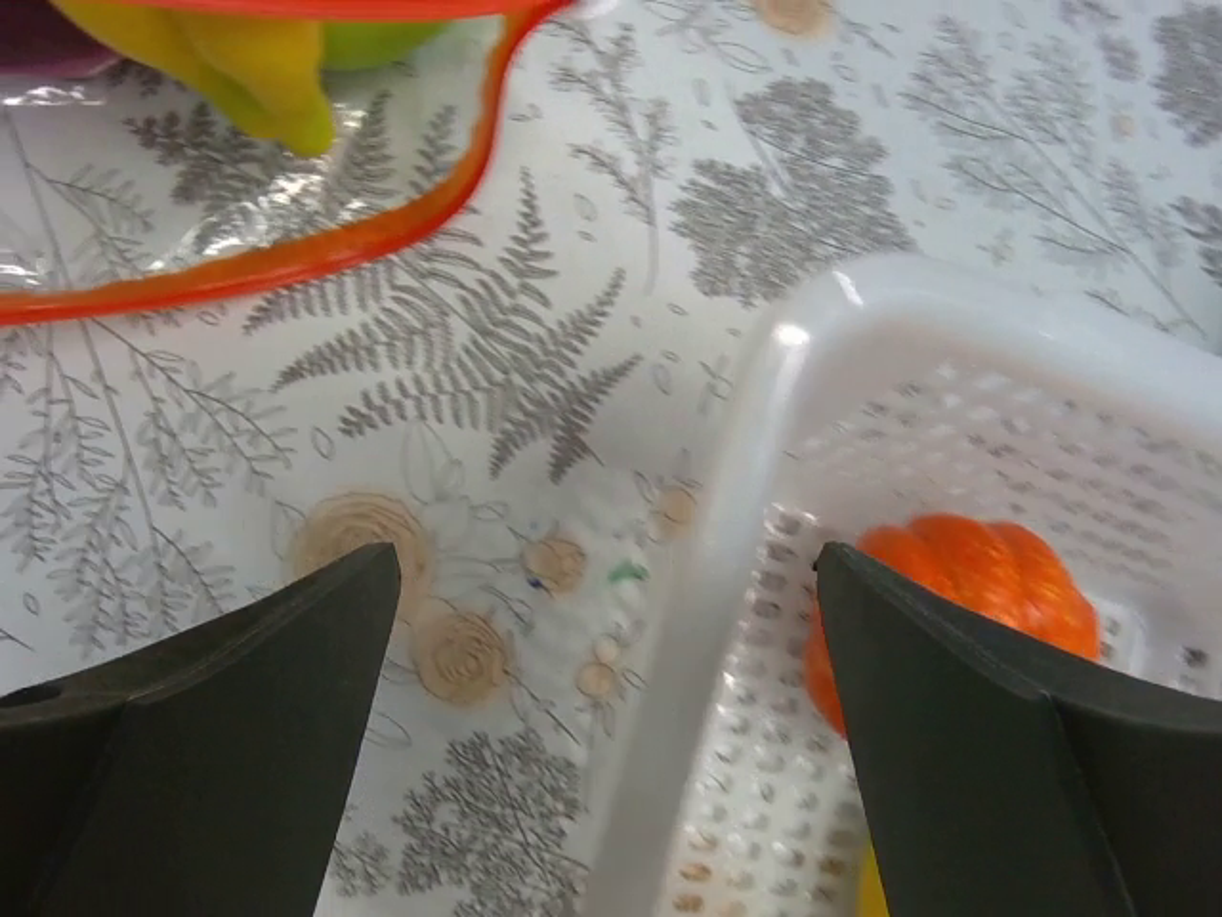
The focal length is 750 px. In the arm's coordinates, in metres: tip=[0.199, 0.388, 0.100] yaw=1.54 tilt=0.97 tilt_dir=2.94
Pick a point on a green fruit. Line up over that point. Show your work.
Green fruit: pixel (354, 46)
Going straight down, the gripper lands at: (539, 548)
Error right in the image ~ -0.056 m
Error up in the image ~ 0.134 m
Image right, in the arm's axes = (cos(yaw), sin(yaw)) = (cos(1.54), sin(1.54)) = (0.031, 1.000)
Image up, in the arm's axes = (-sin(yaw), cos(yaw)) = (-1.000, 0.031)
Move = error right * image right + error up * image up = -0.056 * (0.031, 1.000) + 0.134 * (-1.000, 0.031) = (-0.136, -0.052) m
Goal = tip + move = (0.199, 0.388) + (-0.136, -0.052) = (0.063, 0.336) m
Distance to move = sqrt((-0.136)**2 + (-0.052)**2) = 0.146 m
Lined up before the move (within 0.02 m)? 0.146 >= 0.02, so no
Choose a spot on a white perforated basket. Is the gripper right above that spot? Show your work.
White perforated basket: pixel (757, 810)
Going straight down, the gripper lands at: (539, 548)
Error right in the image ~ 0.073 m
Error up in the image ~ -0.086 m
Image right, in the arm's axes = (cos(yaw), sin(yaw)) = (cos(1.54), sin(1.54)) = (0.031, 1.000)
Image up, in the arm's axes = (-sin(yaw), cos(yaw)) = (-1.000, 0.031)
Move = error right * image right + error up * image up = 0.073 * (0.031, 1.000) + (-0.086) * (-1.000, 0.031) = (0.088, 0.070) m
Goal = tip + move = (0.199, 0.388) + (0.088, 0.070) = (0.287, 0.458) m
Distance to move = sqrt(0.088**2 + 0.070**2) = 0.112 m
Lined up (within 0.02 m)? 0.112 >= 0.02, so no
